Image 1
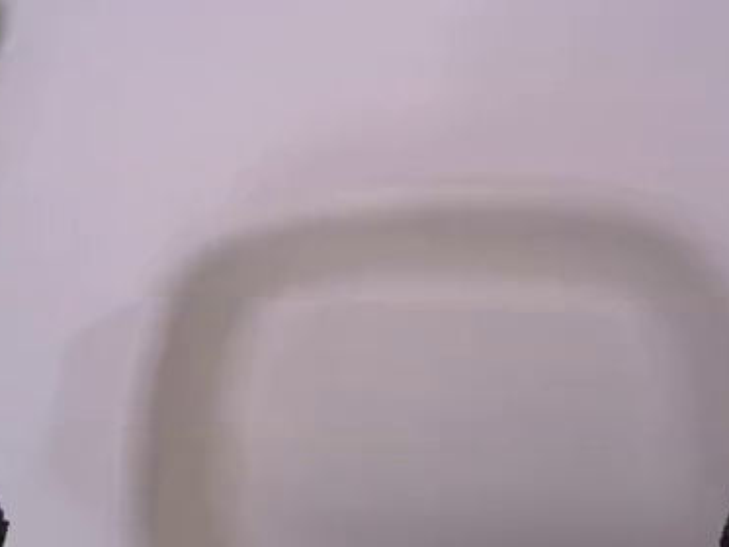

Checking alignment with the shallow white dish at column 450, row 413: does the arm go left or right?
Right.
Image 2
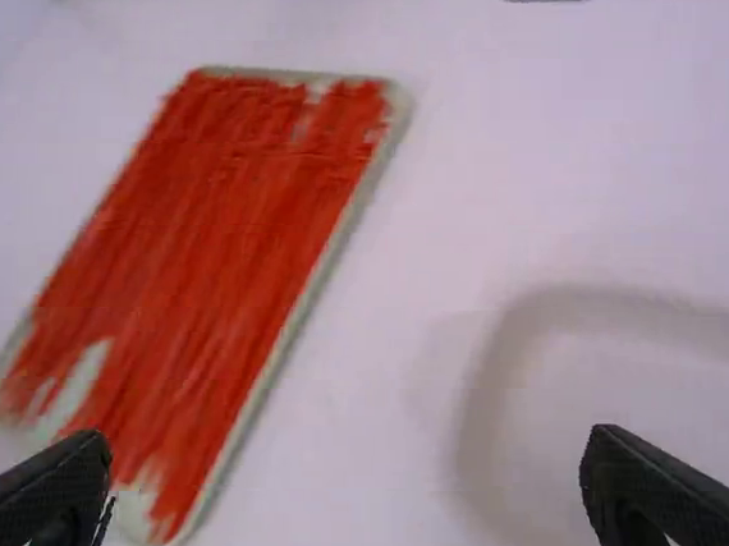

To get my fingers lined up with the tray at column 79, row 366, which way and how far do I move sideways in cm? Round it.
21 cm to the left.
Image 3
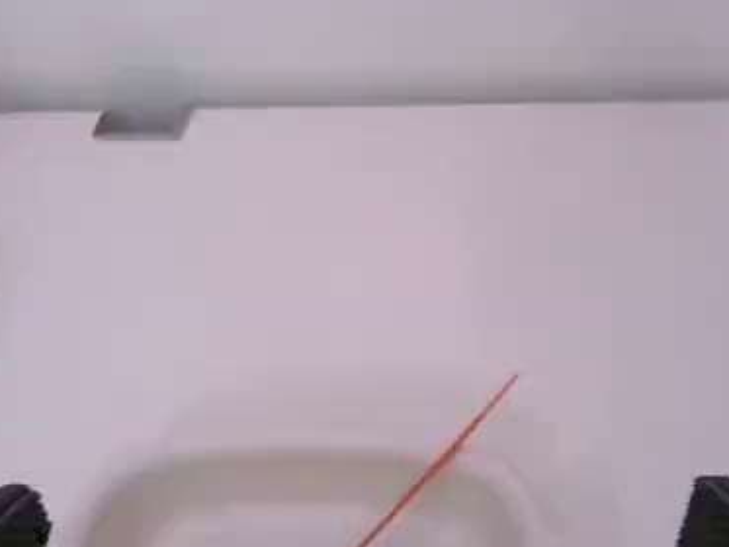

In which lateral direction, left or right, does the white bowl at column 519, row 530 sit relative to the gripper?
Right.
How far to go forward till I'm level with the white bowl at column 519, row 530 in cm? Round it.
Roughly 15 cm.
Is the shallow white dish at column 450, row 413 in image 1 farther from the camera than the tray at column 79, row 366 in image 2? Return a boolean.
False
